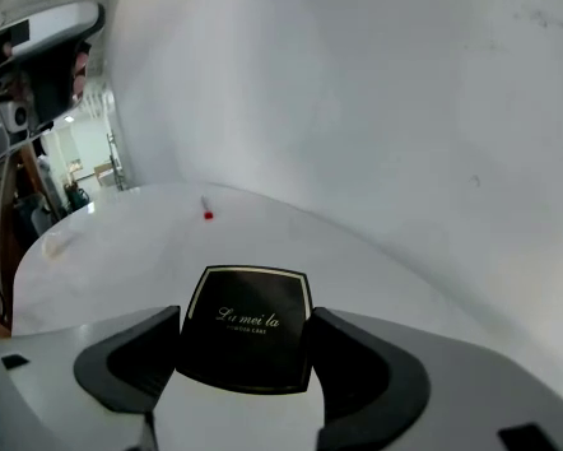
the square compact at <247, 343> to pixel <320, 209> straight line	29 cm
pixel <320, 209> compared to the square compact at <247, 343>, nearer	the square compact at <247, 343>
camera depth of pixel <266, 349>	9 cm
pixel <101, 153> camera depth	306 cm
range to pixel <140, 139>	121 cm
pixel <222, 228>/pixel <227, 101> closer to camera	pixel <222, 228>
